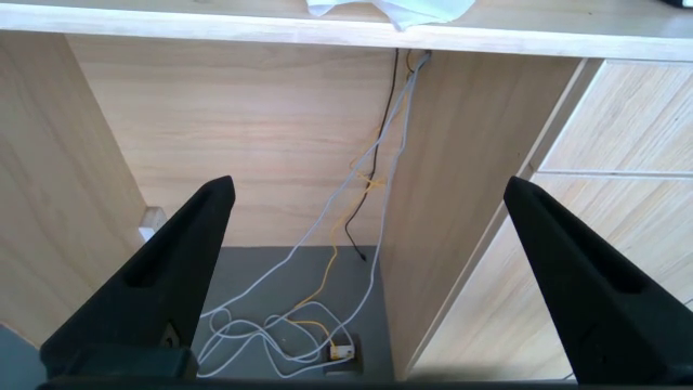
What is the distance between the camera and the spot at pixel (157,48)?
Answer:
0.762m.
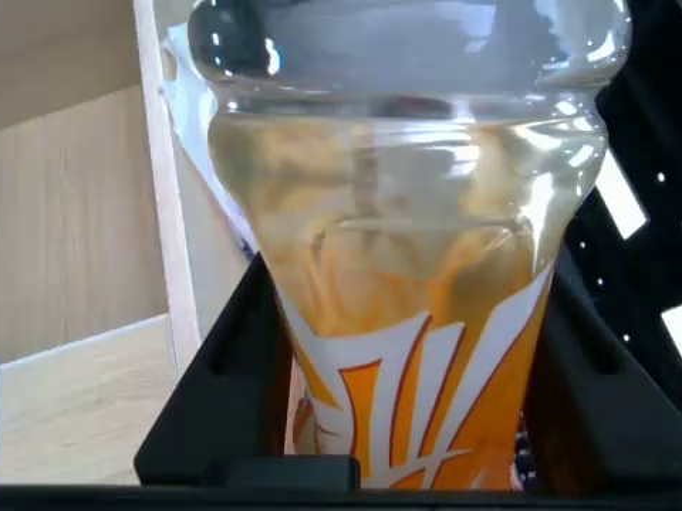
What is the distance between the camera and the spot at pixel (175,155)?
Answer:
0.370m.
